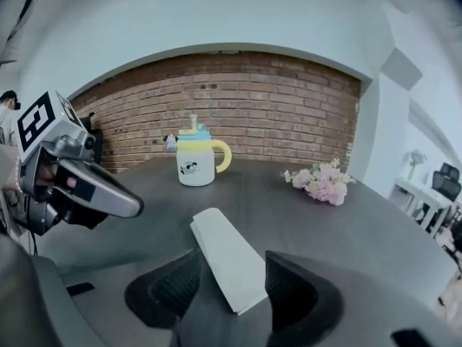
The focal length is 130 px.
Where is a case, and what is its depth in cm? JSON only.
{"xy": [216, 233], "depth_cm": 18.8}
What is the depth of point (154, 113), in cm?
79.7
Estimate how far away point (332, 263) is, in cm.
16.0
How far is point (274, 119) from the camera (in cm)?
76.9
